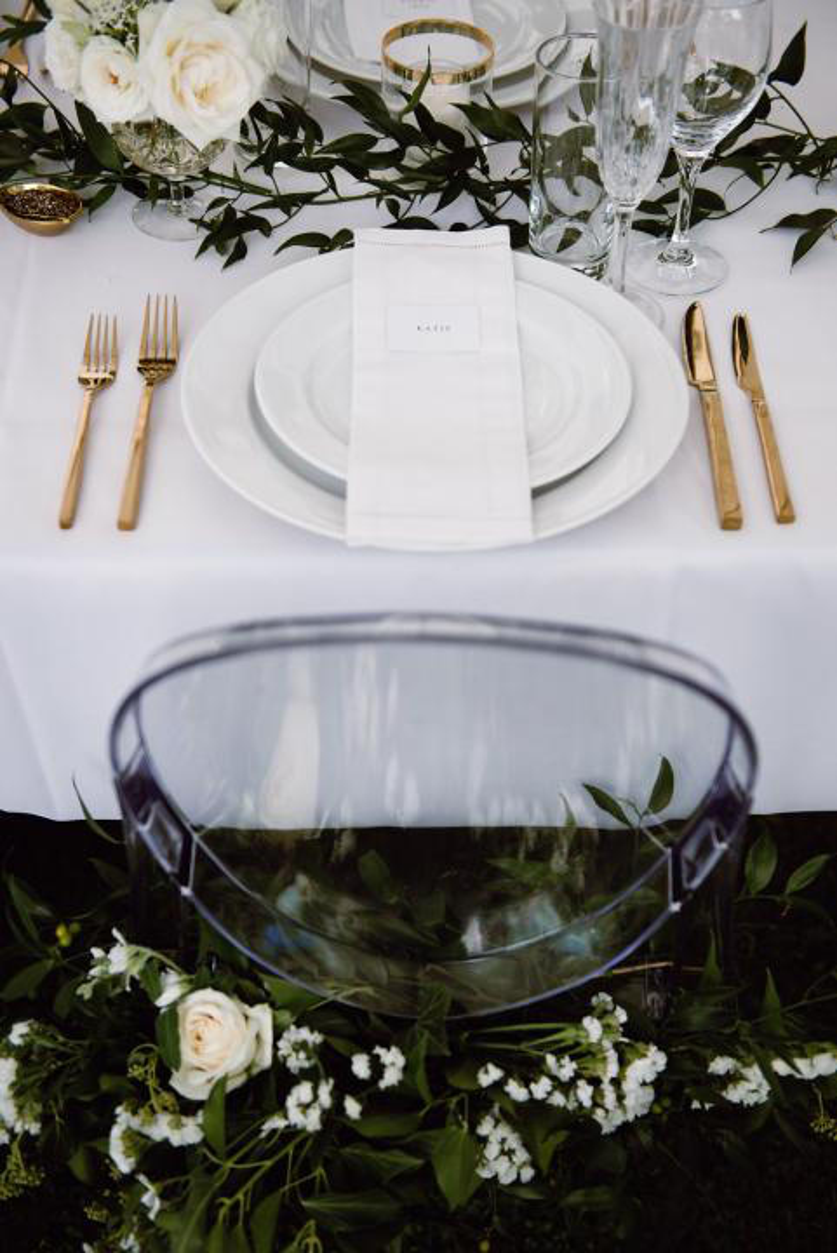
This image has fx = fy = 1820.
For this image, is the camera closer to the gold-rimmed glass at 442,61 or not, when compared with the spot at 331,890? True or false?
False
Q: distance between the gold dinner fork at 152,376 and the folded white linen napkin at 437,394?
180 mm
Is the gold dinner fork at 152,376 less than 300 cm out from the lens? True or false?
True
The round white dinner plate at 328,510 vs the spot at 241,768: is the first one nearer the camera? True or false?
False
